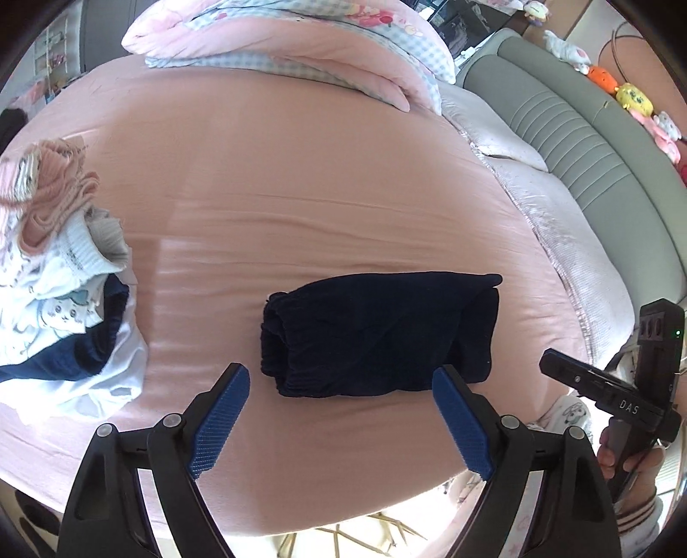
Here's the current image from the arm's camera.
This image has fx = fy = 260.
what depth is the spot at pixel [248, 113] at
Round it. 39 cm
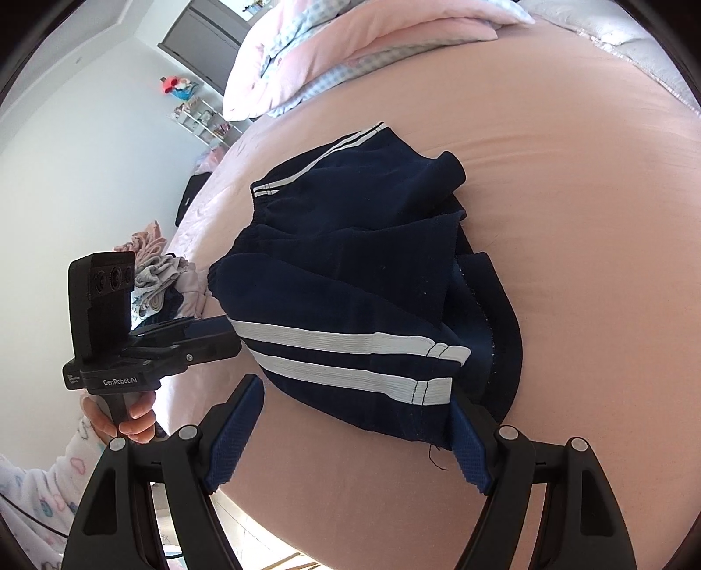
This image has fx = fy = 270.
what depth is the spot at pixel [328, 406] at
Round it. 15 cm
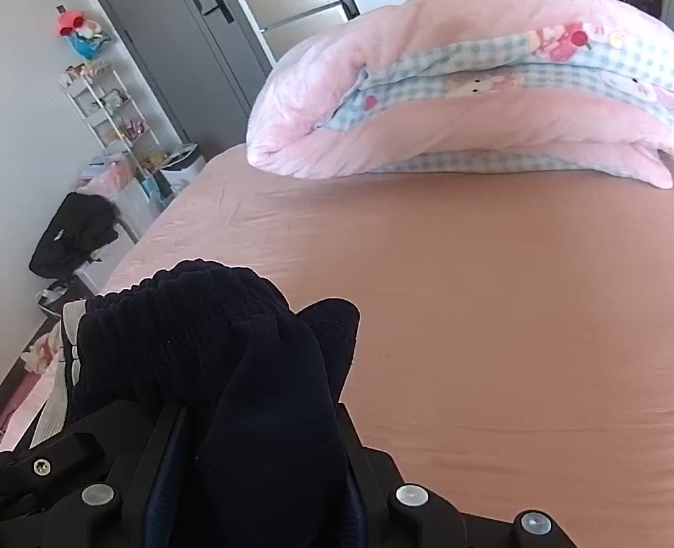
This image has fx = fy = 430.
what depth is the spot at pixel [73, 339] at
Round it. 12 cm
